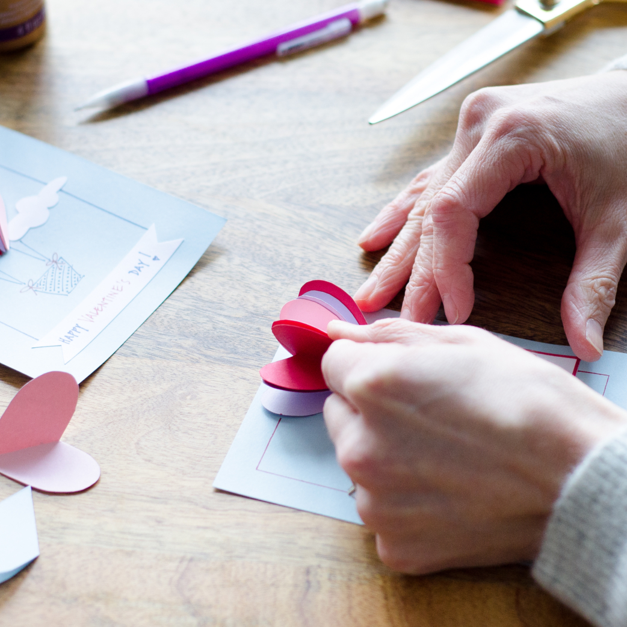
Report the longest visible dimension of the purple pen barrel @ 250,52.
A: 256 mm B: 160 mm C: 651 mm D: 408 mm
B
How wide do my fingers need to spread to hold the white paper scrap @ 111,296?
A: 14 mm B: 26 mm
A
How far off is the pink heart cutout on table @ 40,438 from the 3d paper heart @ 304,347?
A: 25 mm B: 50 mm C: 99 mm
C
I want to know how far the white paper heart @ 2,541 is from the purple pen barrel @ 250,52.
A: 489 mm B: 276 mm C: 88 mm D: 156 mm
B
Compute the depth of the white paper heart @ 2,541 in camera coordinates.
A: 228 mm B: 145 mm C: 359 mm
C
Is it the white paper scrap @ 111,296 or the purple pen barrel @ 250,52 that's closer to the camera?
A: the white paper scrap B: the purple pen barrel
A
